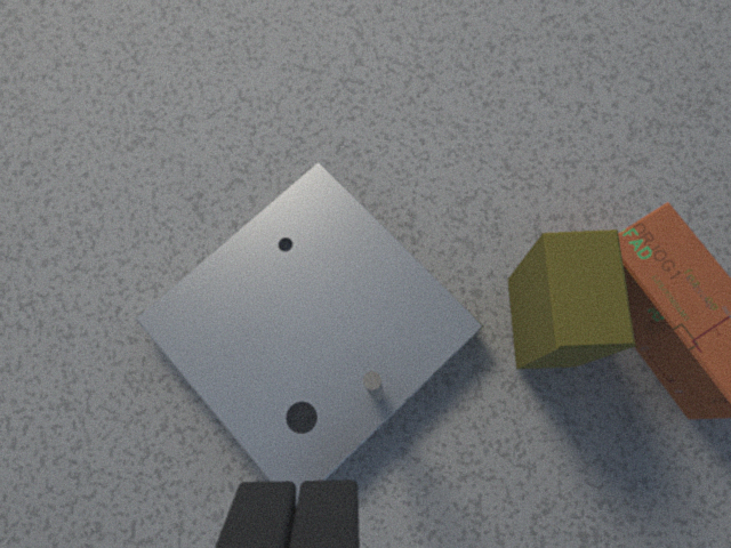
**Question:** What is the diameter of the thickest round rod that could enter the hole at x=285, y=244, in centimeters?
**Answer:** 0.5

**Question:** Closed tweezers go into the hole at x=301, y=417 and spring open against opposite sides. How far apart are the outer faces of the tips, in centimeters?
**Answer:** 1.0

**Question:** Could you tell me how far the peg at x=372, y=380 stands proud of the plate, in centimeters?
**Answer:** 5.2

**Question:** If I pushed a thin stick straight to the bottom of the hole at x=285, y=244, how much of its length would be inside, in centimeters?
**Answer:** 0.7

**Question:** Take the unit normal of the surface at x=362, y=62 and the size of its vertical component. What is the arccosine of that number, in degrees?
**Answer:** 0

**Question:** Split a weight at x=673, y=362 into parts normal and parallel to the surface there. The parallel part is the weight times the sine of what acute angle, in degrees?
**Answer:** 90

